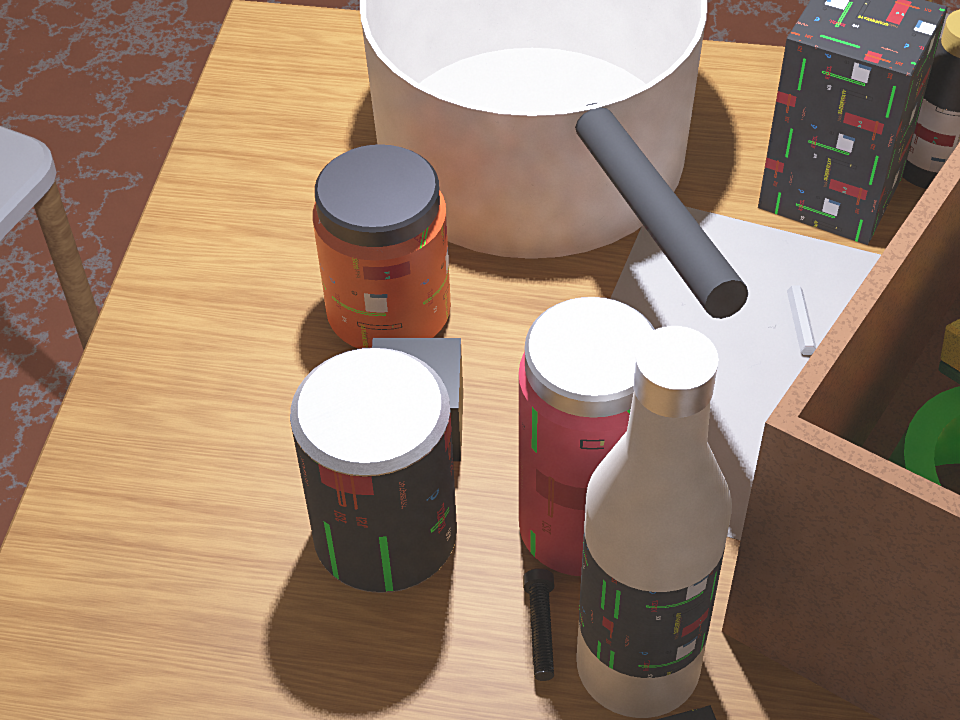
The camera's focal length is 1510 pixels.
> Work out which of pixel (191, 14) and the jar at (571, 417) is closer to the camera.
The jar at (571, 417).
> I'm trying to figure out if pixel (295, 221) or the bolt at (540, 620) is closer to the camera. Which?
The bolt at (540, 620) sits closer.
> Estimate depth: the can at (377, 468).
About 67.5 cm.
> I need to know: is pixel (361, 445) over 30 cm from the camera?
yep
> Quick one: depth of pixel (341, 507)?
That's 70.0 cm.
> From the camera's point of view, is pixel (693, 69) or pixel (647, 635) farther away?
It would be pixel (693, 69).
